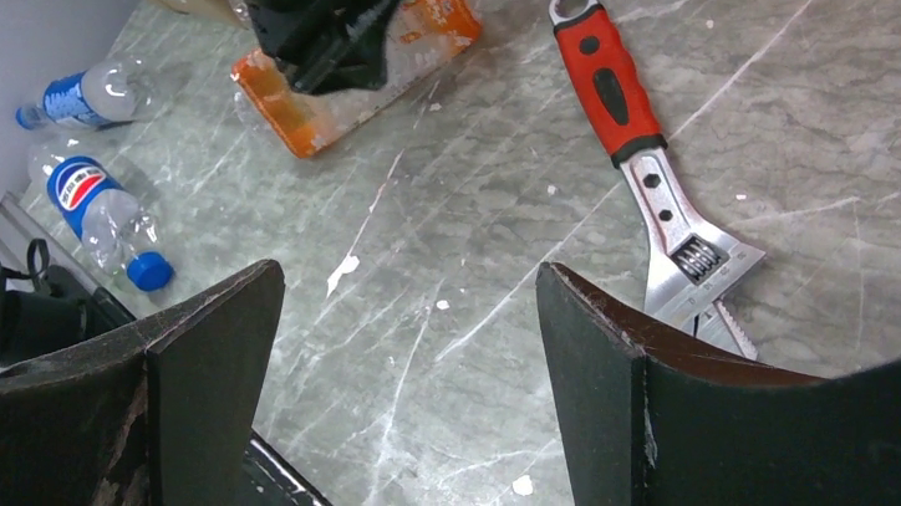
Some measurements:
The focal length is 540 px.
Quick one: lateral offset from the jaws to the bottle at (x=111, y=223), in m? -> Left: 0.271 m
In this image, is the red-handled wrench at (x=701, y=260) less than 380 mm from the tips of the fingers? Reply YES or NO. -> YES
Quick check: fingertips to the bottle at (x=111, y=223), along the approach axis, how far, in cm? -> 20.4 cm
